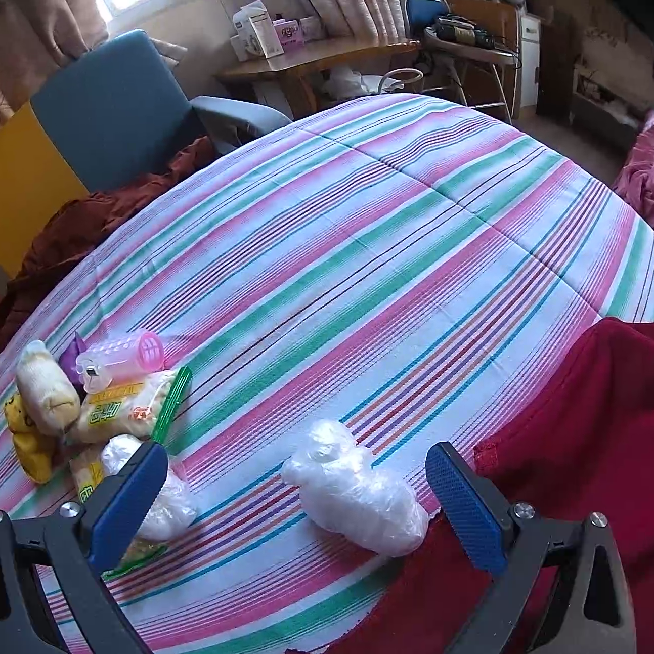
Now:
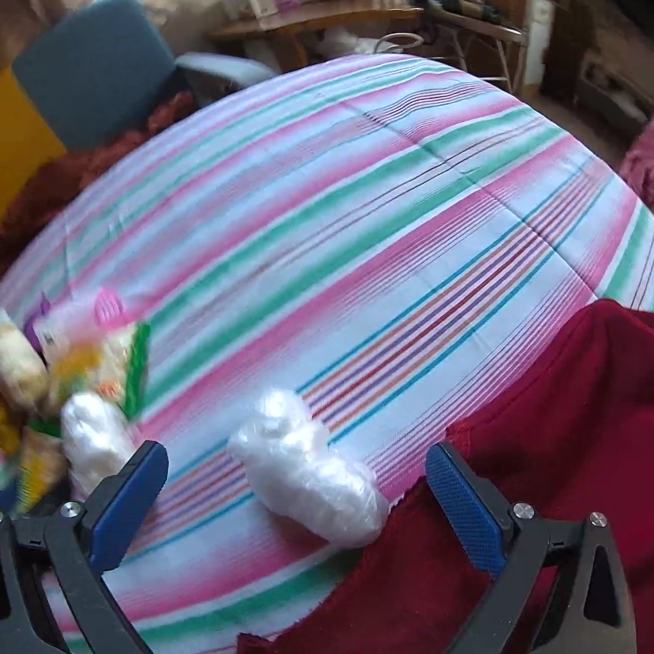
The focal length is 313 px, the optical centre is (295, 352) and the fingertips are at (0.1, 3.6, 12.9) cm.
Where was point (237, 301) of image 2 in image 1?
[277, 343]
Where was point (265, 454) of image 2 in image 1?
[320, 476]
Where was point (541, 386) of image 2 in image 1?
[554, 403]
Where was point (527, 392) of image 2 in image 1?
[542, 409]
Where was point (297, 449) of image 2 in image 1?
[349, 470]
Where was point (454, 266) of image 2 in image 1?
[472, 302]
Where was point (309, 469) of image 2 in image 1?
[360, 486]
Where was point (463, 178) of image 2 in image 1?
[475, 217]
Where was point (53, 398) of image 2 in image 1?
[84, 423]
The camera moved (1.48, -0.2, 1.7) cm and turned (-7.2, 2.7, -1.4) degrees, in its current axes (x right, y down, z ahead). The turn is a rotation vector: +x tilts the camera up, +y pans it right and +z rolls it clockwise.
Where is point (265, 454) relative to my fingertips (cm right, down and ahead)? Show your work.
Match in image 1: (320, 476)
Lens distortion: too large to triangulate
Depth ≈ 11.5 cm
Right of the camera ≈ -1.2 cm
Down from the camera ≈ 3.9 cm
From the fingertips = (right, down, depth) - fingertips = (-1.2, 3.9, 11.5) - (0.1, 3.6, 12.9) = (-1.3, 0.3, -1.4) cm
Between the fingers? yes
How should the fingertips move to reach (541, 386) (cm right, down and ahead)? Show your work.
Match in image 1: (554, 403)
Lens distortion: too large to triangulate
Depth ≈ 11.3 cm
Right of the camera ≈ 11.6 cm
Down from the camera ≈ 1.6 cm
From the fingertips = (right, down, depth) - fingertips = (11.6, 1.6, 11.3) - (0.1, 3.6, 12.9) = (11.5, -2.0, -1.6) cm
Between the fingers? no
